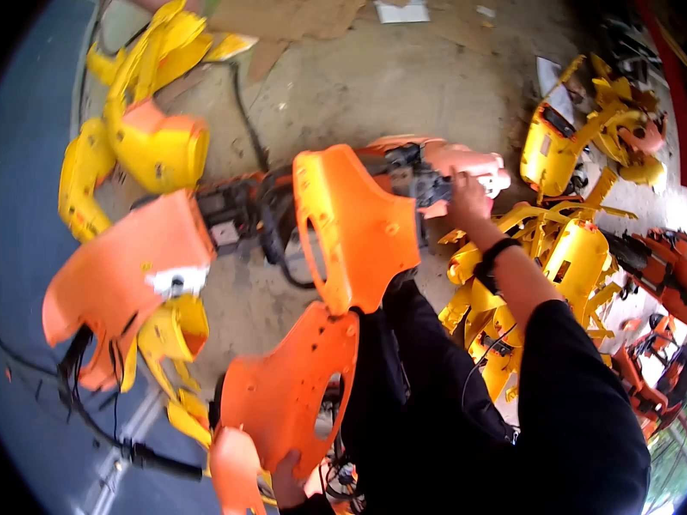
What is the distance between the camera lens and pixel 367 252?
45.9 centimetres

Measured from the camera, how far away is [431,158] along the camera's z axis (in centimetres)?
56.4

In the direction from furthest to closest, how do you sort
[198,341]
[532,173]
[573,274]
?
[198,341], [532,173], [573,274]

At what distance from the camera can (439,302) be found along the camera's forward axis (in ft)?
3.676

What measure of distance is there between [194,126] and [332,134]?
1.762 ft

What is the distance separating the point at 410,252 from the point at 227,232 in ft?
2.168

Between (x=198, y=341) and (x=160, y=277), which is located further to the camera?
(x=198, y=341)

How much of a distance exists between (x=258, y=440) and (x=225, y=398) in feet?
0.278

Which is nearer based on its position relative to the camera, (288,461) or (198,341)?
(288,461)

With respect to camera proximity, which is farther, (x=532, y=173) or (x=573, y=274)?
(x=532, y=173)

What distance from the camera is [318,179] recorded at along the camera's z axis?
38.3 cm

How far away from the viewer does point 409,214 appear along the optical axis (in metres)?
0.410

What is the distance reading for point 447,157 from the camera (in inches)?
22.64

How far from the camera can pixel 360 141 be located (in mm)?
975

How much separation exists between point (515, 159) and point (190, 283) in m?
1.246

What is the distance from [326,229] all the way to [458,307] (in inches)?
26.91

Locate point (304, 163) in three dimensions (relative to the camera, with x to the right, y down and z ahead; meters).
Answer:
(-0.056, -0.130, 0.349)

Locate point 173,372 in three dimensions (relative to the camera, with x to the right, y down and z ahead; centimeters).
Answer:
(-117.1, 77.1, 139.4)

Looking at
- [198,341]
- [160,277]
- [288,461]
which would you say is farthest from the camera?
[198,341]

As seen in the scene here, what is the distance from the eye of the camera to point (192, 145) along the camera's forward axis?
758 millimetres

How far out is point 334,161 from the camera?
1.190ft

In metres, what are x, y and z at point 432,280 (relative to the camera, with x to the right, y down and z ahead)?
(0.394, 0.103, 1.119)

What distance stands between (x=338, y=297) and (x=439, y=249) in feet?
2.516
